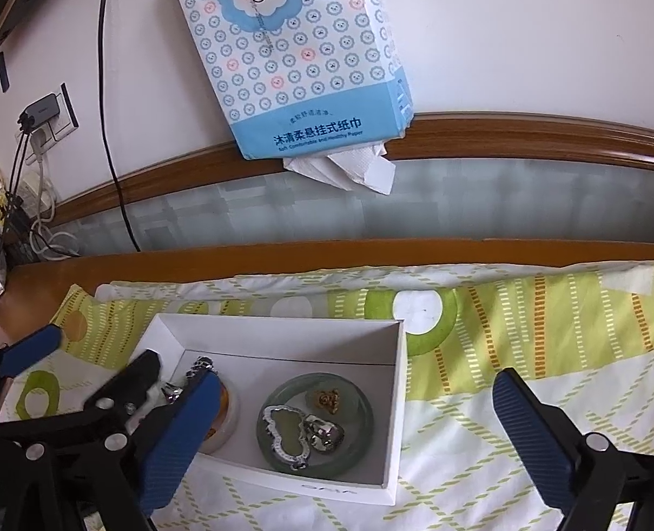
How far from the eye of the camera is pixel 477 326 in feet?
0.656

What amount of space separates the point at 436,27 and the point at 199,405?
33.3 centimetres

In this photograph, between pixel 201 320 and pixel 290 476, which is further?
pixel 201 320

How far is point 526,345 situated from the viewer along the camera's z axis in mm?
183

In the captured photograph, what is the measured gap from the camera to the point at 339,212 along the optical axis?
1.318ft

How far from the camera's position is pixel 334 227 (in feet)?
1.374

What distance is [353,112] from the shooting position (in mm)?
238

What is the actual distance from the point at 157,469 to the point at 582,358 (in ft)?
0.765

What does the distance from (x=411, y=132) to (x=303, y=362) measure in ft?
0.712

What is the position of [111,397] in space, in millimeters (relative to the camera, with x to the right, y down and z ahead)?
(-92, 53, 111)

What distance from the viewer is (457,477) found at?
5.56 inches

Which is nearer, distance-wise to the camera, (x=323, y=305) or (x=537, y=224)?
(x=323, y=305)

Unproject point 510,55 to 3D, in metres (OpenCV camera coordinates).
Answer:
(0.168, -0.203, 0.234)

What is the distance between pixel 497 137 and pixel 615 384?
228 mm

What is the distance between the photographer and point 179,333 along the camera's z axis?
243 millimetres

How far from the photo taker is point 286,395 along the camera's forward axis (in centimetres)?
20.2

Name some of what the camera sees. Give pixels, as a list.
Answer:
- green jade bangle [319, 426]

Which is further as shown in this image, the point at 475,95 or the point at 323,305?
the point at 475,95
